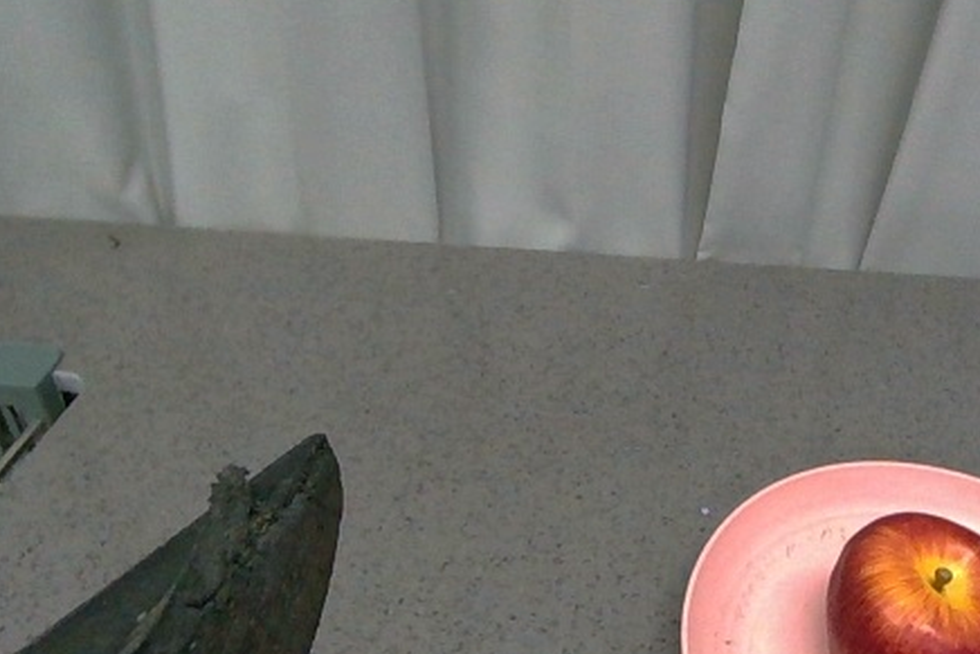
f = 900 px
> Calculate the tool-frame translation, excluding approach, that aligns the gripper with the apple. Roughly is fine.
Right: 11 centimetres; down: 20 centimetres
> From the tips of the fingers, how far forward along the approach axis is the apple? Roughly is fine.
Approx. 16 centimetres
